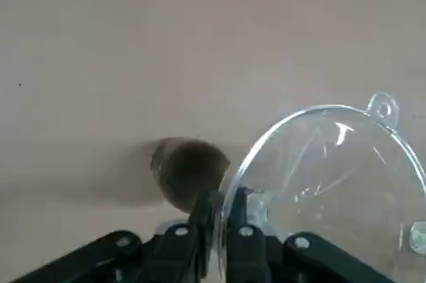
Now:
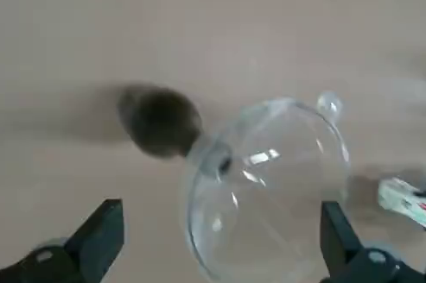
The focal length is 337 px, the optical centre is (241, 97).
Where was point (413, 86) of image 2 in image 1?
out of view
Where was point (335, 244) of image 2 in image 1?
on the gripper
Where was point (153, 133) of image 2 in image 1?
[184, 189]
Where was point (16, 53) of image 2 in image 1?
[49, 122]
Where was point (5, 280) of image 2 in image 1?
on the gripper
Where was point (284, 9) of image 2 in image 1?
[306, 43]
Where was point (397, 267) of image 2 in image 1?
on the gripper
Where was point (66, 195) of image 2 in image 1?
hidden
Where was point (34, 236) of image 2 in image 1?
out of view
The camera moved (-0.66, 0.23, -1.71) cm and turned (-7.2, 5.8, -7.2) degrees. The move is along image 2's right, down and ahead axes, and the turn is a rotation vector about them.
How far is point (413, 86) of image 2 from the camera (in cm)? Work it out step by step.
In image 1: out of view, so can't triangulate
Estimated depth ≈ 78.0 cm
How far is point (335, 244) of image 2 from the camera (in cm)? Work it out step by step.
In image 1: it moves with the camera, so can't triangulate
Estimated depth ≈ 11.3 cm
